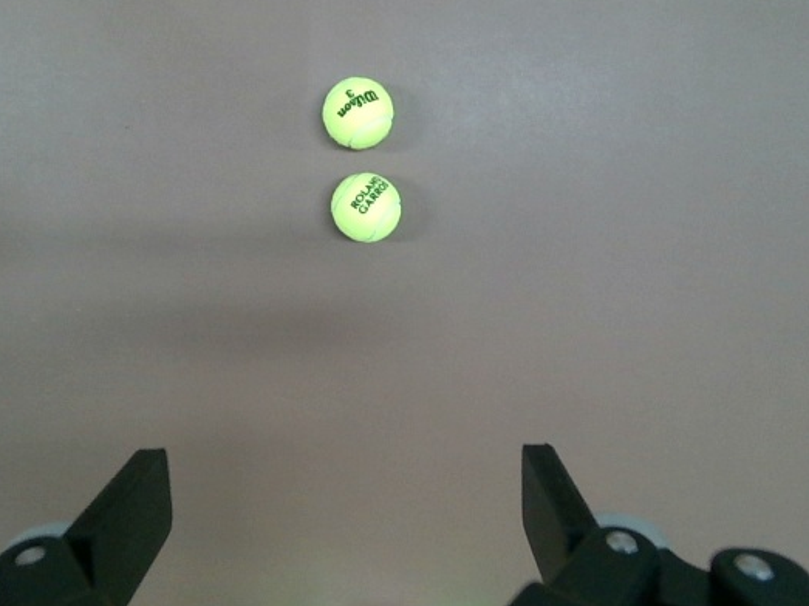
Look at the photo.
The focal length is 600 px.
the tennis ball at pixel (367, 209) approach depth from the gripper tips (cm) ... 41.3
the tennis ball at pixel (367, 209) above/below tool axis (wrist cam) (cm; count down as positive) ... -4.0
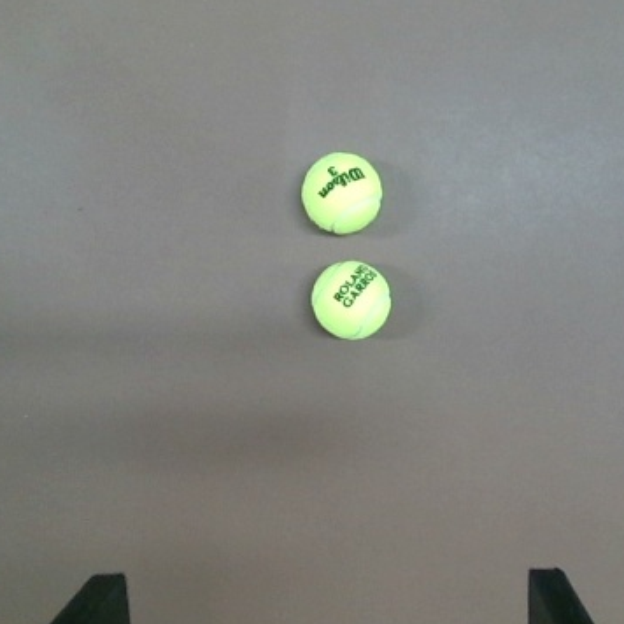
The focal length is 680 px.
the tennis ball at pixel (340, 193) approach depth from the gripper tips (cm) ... 41.4
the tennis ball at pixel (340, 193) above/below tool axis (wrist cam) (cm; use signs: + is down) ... -13.0
